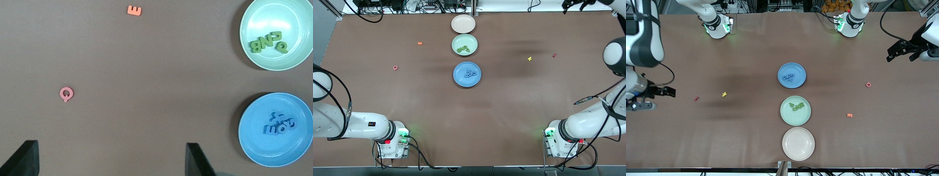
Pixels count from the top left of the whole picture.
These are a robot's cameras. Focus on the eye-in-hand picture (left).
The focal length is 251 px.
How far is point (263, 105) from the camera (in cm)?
64.1
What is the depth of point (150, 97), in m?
0.64
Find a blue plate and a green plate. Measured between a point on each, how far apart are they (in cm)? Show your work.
Blue plate: pixel (277, 129), depth ≈ 65.0 cm
Green plate: pixel (279, 31), depth ≈ 62.4 cm
Offset across the image ≈ 25.4 cm
Depth offset = 65.0 − 62.4 = 2.6 cm
Distance = √(offset across the image² + depth offset²) = √(25.4² + 2.6²) = 25.5 cm
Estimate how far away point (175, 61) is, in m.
0.64
